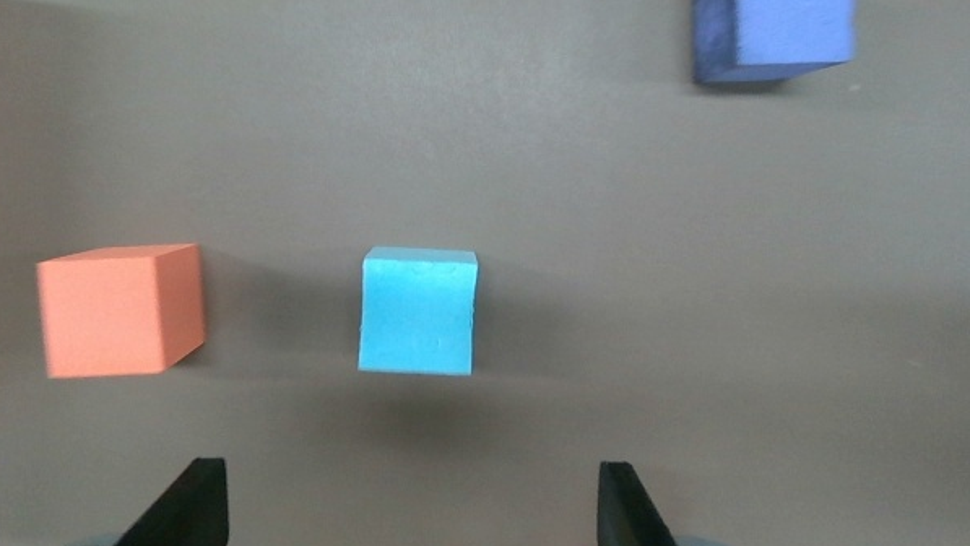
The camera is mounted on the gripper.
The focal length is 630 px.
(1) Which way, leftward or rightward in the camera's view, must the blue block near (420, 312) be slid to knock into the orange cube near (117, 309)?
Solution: leftward
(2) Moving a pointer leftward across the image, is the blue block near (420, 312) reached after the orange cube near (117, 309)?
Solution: no
